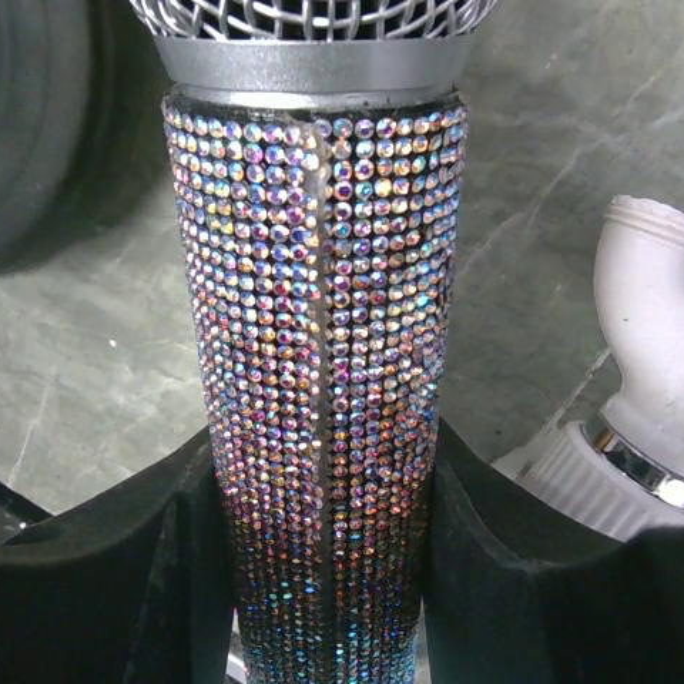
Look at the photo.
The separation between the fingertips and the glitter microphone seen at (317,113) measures 0.09 m.
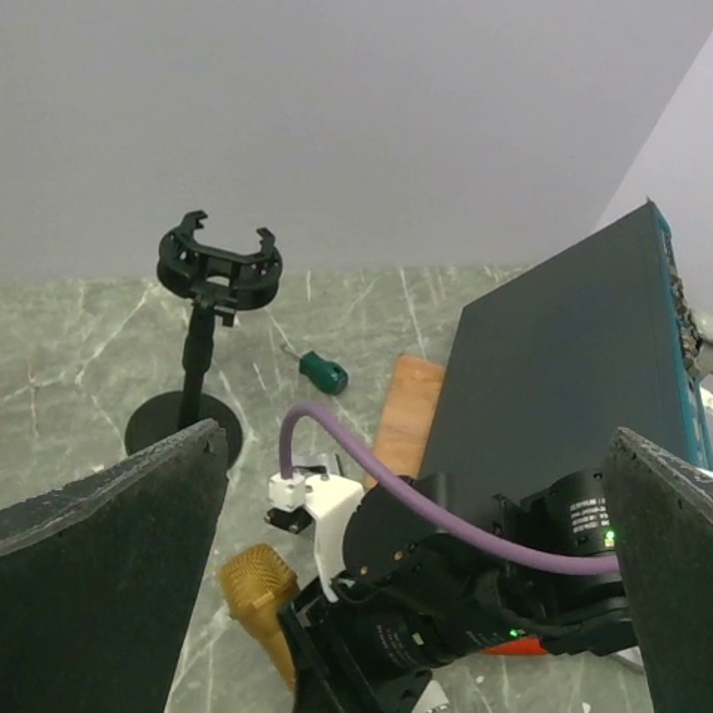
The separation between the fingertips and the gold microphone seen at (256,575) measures 0.32 m.
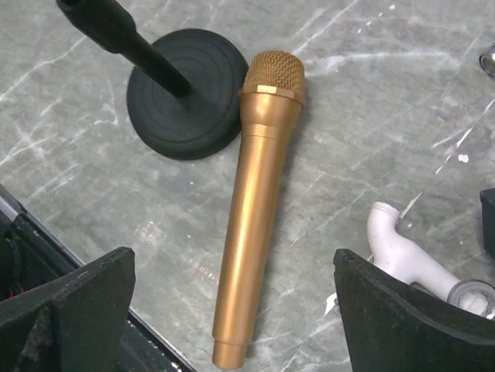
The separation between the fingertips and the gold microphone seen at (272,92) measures 0.15 m.
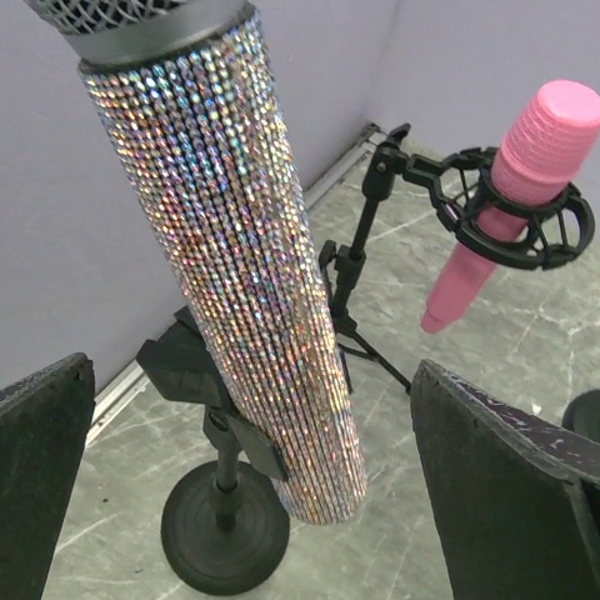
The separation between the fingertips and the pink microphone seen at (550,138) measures 0.22 m.
